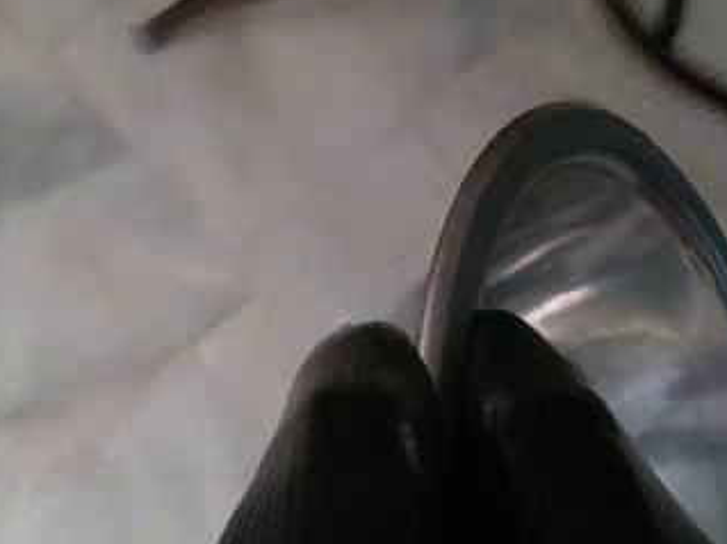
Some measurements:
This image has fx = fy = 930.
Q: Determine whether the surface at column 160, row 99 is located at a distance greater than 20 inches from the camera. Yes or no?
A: Yes
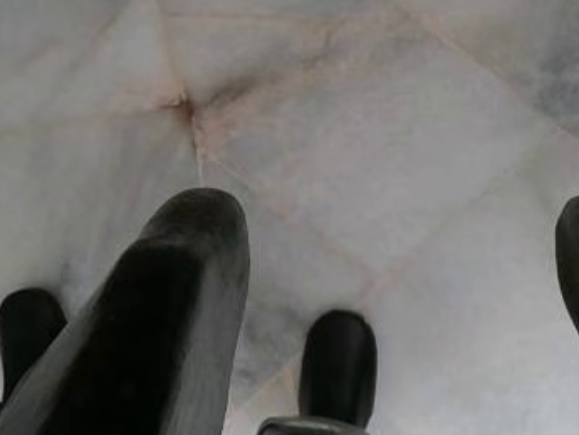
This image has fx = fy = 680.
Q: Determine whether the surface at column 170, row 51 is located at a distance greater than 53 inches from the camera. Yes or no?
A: No
